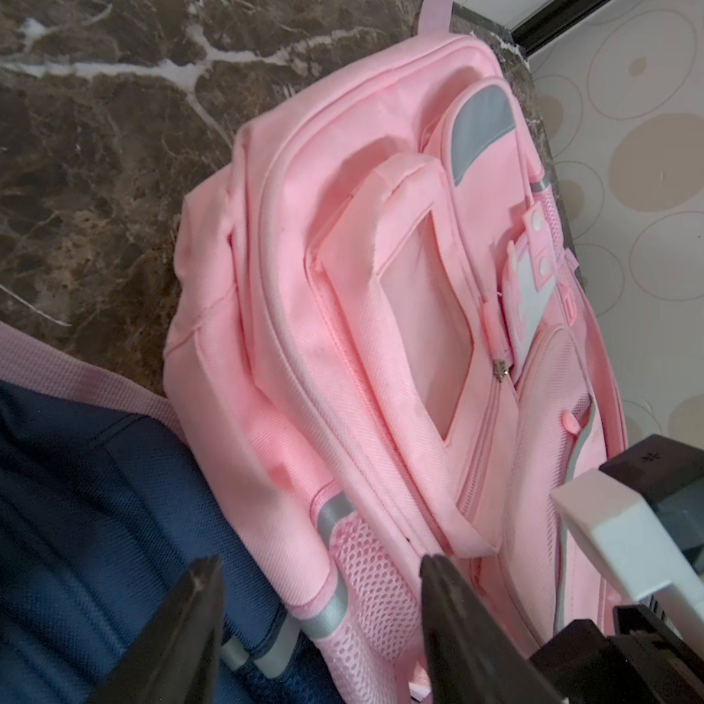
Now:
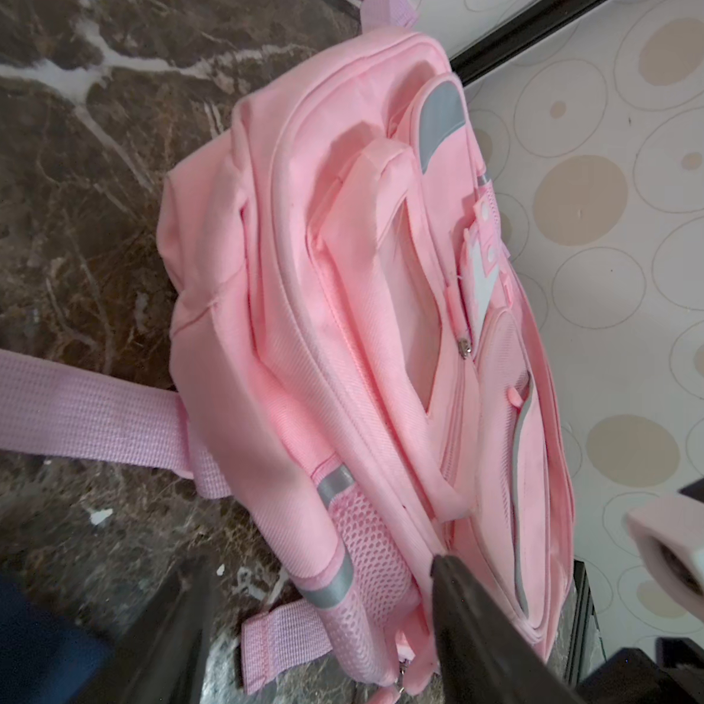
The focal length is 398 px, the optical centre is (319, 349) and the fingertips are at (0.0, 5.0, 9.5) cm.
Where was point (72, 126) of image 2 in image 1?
[185, 110]
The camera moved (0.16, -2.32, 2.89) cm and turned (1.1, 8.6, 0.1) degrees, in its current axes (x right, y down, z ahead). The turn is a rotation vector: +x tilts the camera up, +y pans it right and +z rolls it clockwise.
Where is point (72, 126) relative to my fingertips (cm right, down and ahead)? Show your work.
Same point in image 1: (185, 110)
Lens distortion: small
Corrected for the turn = (185, 110) rotated by (-1.1, -8.6, -0.1) degrees = (116, 105)
Shift in x = 116 - 72 = 44 px
Pixels from centre = 116 - 319 = -203 px
Depth = (focal length * move right - pixels from centre * move ahead) / shift = (398 * 0.16 - (-203) * 2.89) / 44 = (63.68 - (-586.67)) / 44 = 650.35 / 44 = 14.8 cm
Right of the camera ~ -9.2 cm
Down from the camera ~ -7.8 cm
From the fingertips = (right, down, depth) - fingertips = (-9.2, -7.8, 14.8) - (0.0, 5.0, 9.5) = (-9.2, -12.8, 5.3) cm
Between the fingers? no
